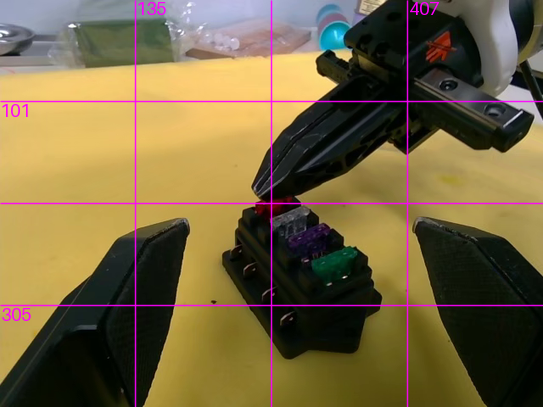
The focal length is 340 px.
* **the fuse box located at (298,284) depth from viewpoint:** 132 mm
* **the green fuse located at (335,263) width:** 11 mm
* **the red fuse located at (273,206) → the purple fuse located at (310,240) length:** 26 mm
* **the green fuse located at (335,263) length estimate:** 17 mm
